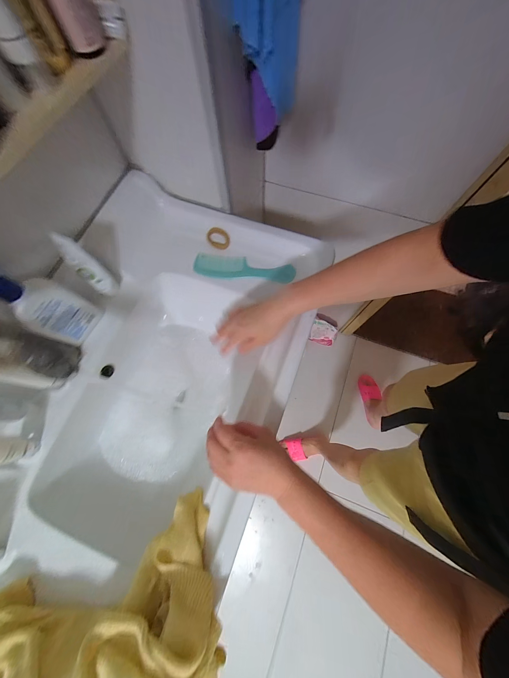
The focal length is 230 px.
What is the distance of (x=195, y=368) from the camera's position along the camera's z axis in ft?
1.80

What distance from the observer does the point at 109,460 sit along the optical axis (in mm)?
471

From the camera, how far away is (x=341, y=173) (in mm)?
630

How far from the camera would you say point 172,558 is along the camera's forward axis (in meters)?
0.33

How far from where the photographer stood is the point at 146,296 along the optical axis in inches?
20.34

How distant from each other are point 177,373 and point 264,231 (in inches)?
14.76

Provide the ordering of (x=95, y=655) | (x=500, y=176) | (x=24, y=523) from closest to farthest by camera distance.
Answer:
(x=95, y=655) < (x=24, y=523) < (x=500, y=176)

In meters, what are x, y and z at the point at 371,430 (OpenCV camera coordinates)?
(0.587, 0.458, 1.166)

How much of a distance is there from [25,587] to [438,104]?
3.705 ft

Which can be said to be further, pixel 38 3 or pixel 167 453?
pixel 167 453

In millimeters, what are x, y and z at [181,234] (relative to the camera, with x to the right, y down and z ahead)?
(-168, -242, 539)

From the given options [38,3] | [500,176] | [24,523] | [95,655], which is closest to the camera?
[38,3]

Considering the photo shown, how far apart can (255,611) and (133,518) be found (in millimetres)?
1065

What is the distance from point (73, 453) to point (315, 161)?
0.87 metres

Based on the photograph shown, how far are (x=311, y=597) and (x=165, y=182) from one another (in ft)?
6.42

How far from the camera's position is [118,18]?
0.903 ft

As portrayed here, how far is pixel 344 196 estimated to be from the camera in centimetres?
65.0

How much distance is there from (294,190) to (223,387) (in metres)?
0.58

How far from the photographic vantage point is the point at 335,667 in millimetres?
1062

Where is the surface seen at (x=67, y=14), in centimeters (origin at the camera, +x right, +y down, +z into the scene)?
(-19.7, -34.4, 24.6)

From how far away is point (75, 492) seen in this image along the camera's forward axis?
1.340 ft

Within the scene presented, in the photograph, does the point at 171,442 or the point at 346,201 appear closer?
the point at 171,442
